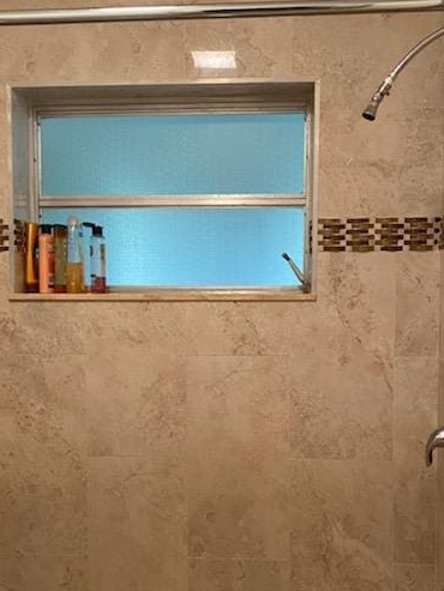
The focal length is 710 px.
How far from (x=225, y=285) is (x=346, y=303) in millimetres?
427

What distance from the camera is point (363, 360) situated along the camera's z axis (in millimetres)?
2057

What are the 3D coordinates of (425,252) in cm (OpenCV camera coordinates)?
(58, -12, 204)

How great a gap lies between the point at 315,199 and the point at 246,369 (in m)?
0.54

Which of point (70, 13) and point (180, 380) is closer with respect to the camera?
point (70, 13)

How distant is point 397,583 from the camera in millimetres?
2031

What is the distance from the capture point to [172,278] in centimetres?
232

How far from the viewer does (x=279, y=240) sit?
229 cm

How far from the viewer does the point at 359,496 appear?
2.05 meters

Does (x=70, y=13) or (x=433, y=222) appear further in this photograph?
(x=433, y=222)

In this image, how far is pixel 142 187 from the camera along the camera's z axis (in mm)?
2317

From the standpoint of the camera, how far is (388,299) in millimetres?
2054

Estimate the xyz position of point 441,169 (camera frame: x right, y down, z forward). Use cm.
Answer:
(62, -36, 204)

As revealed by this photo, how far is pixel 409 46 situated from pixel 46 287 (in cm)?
127

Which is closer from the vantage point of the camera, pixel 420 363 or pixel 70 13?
pixel 70 13

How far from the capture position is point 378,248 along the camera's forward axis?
2054 millimetres

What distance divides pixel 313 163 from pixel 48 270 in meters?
0.87

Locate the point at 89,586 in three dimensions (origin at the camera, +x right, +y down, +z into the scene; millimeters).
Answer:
(-408, 896, 2138)

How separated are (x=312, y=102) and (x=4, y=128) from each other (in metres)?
0.93

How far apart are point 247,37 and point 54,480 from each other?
1424mm

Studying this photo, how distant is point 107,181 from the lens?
7.68ft
